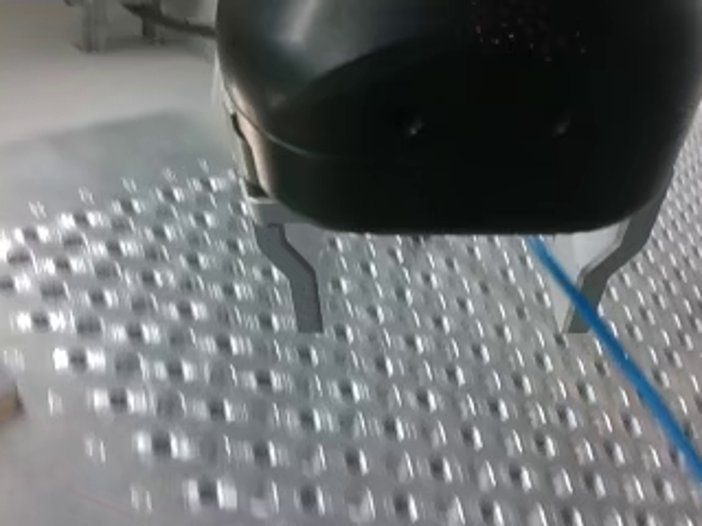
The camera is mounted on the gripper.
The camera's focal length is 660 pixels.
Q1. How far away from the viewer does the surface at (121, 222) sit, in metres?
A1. Approximately 0.270 metres

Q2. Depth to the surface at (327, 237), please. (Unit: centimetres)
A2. Approximately 29.8 centimetres

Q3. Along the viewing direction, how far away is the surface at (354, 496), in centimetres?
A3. Approximately 19.7 centimetres

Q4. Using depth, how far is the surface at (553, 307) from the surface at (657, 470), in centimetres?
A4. Approximately 8.8 centimetres

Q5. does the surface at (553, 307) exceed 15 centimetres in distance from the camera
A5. Yes

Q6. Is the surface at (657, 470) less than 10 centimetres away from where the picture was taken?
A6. No

